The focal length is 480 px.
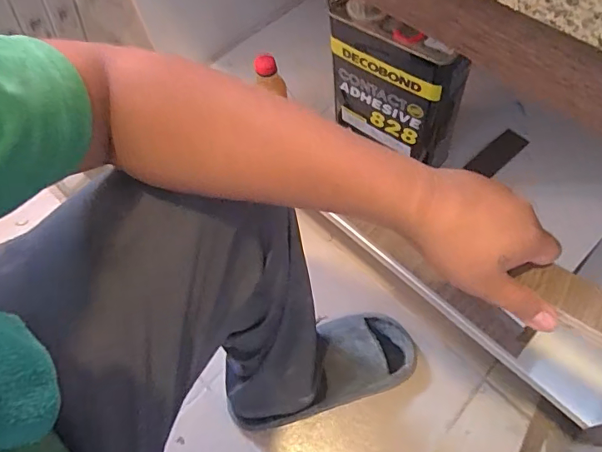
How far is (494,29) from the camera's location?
283 mm

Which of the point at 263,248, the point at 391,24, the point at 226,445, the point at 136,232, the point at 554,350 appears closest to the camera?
the point at 136,232

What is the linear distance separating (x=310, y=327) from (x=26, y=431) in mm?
398

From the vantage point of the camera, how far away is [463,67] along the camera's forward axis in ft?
1.717

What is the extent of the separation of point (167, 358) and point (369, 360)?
403 millimetres

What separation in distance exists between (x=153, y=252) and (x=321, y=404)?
43.2cm

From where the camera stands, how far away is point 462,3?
286 millimetres

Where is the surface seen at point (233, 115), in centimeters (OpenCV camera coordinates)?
(-4.5, -7.7, 32.0)

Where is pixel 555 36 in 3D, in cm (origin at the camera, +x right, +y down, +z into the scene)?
(14.7, -11.0, 25.4)

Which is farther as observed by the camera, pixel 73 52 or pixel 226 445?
pixel 226 445

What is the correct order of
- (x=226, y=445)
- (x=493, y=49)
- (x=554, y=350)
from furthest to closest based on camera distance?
(x=226, y=445)
(x=554, y=350)
(x=493, y=49)

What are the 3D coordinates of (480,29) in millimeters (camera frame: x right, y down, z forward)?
(119, -130, 292)

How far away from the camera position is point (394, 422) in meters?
0.760

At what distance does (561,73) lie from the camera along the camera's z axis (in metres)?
0.269

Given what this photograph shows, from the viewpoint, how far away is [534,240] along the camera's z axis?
33.4cm

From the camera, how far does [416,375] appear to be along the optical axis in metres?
0.775

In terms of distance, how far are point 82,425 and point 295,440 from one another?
1.456ft

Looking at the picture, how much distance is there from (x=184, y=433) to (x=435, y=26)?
2.244 feet

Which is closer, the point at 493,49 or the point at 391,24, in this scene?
the point at 493,49

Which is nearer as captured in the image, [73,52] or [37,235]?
[73,52]

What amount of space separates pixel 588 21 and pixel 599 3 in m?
0.010

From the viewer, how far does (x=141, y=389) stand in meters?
0.388

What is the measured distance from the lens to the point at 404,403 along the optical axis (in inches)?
30.18
